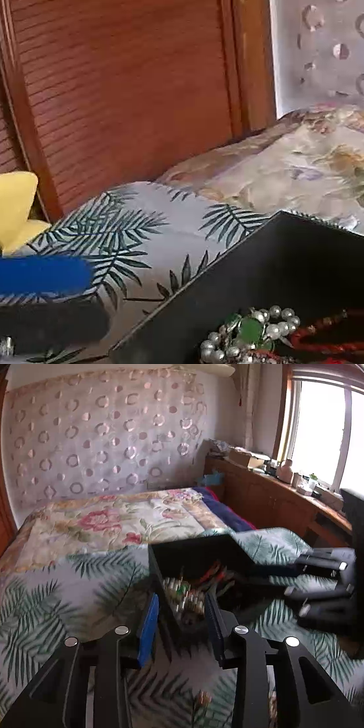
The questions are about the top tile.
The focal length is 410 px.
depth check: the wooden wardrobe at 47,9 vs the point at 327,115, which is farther The point at 327,115 lies farther out.
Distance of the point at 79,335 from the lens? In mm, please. I'd say 138 mm.
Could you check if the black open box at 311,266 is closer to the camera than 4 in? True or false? False
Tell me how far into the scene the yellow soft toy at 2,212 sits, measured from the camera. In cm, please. It's roughly 62.7 cm from the lens.
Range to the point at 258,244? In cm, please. About 22.0 cm.
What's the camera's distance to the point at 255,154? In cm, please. 107.7 cm or so.
